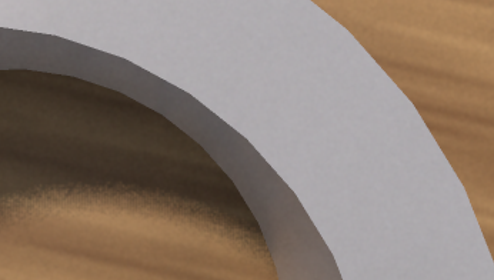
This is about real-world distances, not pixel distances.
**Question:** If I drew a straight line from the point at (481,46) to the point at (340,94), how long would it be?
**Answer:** 5.8 cm

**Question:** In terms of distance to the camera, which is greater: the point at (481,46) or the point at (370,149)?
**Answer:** the point at (481,46)

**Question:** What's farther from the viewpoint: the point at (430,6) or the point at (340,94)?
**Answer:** the point at (430,6)

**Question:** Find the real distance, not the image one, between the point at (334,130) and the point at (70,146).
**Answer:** 5.5 cm

